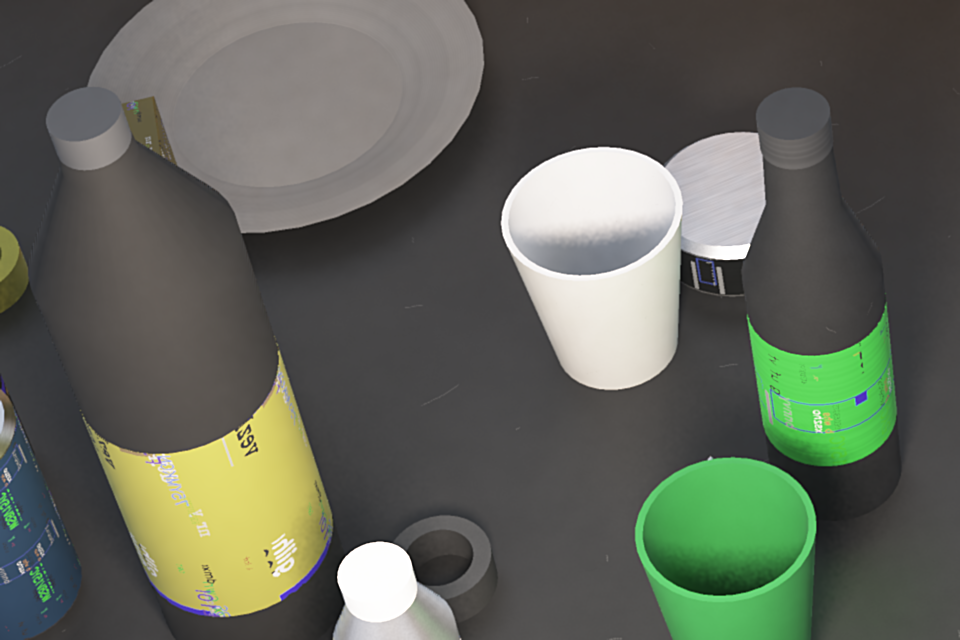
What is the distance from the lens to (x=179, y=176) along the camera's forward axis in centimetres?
121.9

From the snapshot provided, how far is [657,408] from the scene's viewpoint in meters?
1.444

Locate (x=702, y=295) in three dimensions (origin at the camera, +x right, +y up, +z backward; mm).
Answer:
(108, 12, -1487)

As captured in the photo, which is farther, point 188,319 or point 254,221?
point 254,221

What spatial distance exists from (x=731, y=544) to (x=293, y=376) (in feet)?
0.909

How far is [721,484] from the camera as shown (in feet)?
4.238

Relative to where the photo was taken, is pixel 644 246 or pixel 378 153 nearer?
pixel 644 246

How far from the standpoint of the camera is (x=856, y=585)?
53.43 inches

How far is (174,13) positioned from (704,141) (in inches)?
12.98

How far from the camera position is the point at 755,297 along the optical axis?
129.2 cm

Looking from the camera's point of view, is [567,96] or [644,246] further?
[567,96]

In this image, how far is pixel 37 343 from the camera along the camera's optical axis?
153.8 cm

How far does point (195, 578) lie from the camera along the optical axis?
133.3cm

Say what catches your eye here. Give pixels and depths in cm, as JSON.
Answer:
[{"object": "cup", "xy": [594, 236], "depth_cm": 146.5}, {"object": "plate", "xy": [300, 95], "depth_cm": 162.2}]

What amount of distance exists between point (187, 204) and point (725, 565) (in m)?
0.292

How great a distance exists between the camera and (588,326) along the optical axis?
1412mm

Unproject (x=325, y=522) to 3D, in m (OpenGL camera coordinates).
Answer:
(-0.069, -0.090, -1.362)

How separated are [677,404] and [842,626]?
15.3cm
